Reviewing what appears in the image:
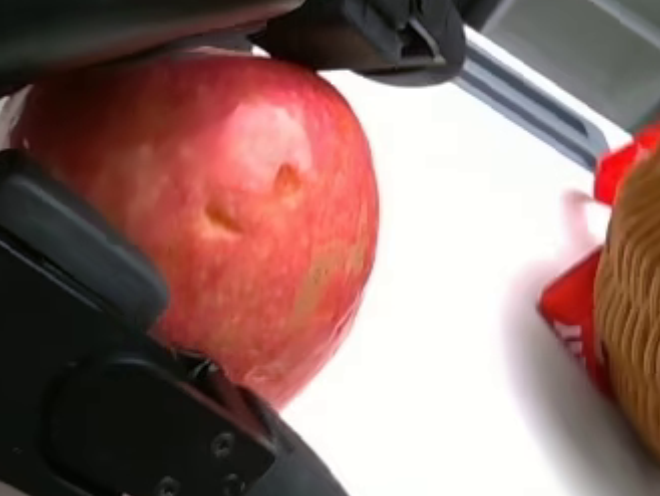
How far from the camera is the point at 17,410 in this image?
0.290 feet

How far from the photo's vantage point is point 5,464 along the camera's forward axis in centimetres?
8.9

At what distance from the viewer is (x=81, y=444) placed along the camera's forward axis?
91mm

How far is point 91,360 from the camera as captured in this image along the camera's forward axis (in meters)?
0.090

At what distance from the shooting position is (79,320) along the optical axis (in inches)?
3.49
